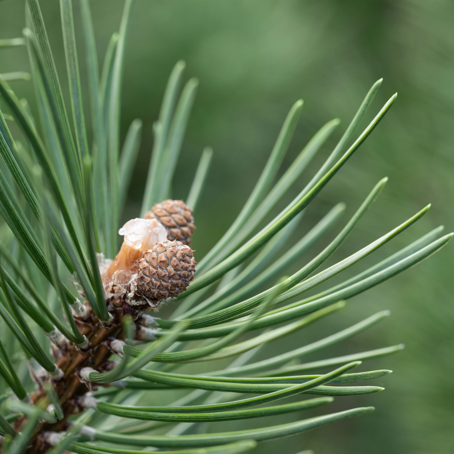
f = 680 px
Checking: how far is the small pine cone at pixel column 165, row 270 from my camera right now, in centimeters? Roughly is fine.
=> Around 11 cm.
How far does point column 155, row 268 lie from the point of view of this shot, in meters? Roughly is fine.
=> Approximately 0.11 m.
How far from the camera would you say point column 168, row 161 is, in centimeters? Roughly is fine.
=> I'd say 15 cm.
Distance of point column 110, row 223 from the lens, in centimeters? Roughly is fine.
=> 13 cm from the camera.
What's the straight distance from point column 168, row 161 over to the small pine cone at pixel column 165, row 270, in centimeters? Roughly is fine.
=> Approximately 4 cm.
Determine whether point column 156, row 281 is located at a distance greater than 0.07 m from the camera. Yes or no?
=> yes
